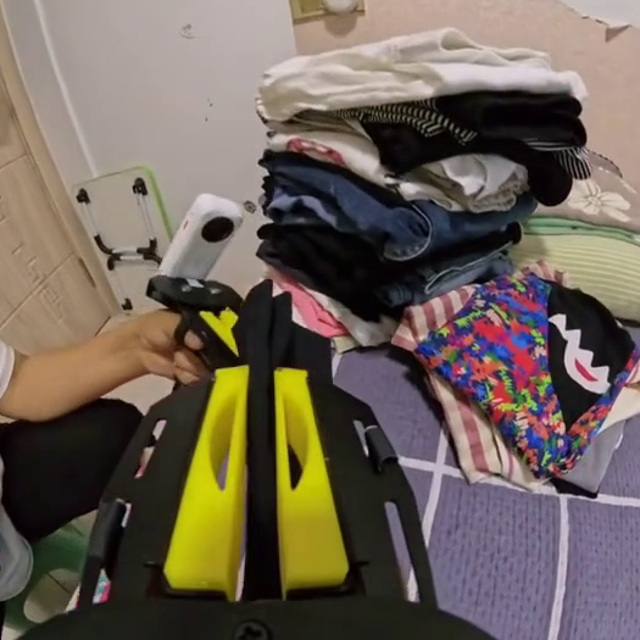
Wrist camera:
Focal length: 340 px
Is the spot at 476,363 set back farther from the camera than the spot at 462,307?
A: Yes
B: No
B
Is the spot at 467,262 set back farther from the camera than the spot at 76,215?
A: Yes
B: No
B
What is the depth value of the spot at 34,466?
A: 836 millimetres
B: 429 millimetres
B
